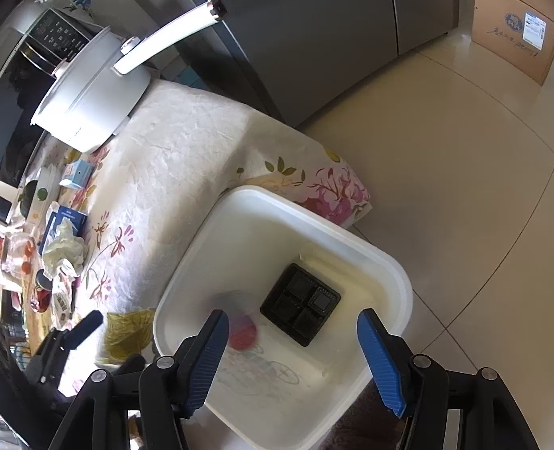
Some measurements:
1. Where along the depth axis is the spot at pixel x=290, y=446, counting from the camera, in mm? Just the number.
158
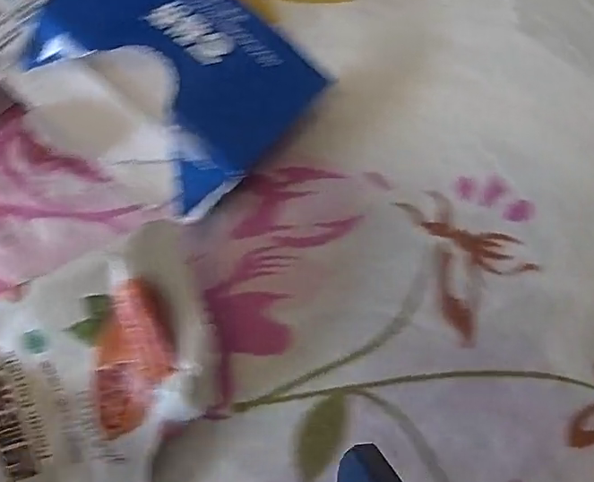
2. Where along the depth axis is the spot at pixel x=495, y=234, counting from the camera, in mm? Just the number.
166
